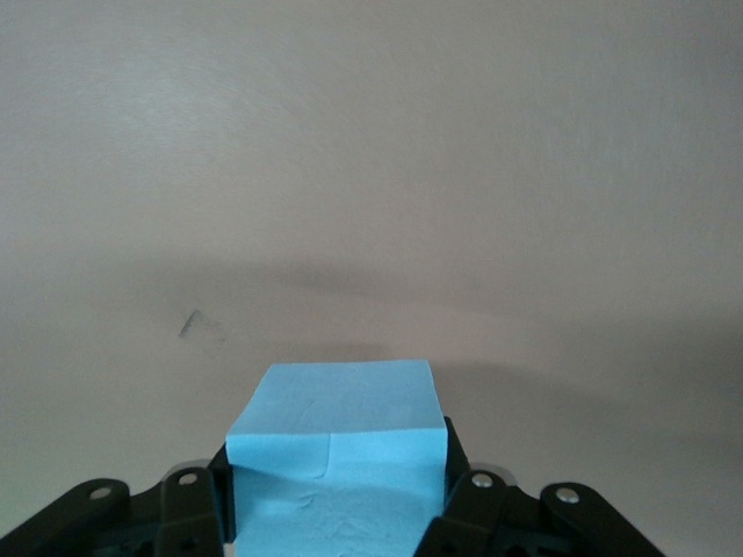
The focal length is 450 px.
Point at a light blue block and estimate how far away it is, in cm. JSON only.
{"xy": [337, 446], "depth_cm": 11.9}
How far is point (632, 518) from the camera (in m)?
0.222
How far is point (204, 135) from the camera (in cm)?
23.0
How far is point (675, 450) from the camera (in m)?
0.214
